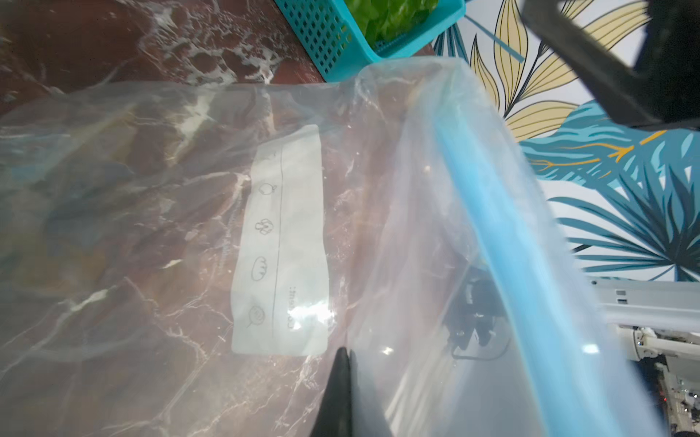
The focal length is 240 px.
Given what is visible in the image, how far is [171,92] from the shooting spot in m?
0.238

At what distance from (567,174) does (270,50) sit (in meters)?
0.656

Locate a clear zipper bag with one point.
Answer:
(283, 243)

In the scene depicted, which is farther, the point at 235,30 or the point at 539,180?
the point at 539,180

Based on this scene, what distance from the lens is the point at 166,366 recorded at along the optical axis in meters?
0.205

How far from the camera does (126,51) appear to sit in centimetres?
22.1

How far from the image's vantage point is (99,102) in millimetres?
205

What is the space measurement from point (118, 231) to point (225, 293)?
9.9cm

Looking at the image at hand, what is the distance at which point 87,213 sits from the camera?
19.1 centimetres

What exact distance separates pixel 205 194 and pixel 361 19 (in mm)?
283

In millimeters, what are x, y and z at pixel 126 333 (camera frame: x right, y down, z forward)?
(-177, 87, 194)

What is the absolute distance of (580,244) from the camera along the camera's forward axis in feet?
1.990

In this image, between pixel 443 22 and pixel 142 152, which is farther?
pixel 443 22

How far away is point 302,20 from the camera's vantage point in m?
0.306

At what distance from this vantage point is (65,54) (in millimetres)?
197

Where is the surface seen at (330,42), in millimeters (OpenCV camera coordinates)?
(-22, -198, 296)

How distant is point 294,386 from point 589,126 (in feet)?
2.261

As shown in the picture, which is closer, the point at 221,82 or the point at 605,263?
the point at 221,82
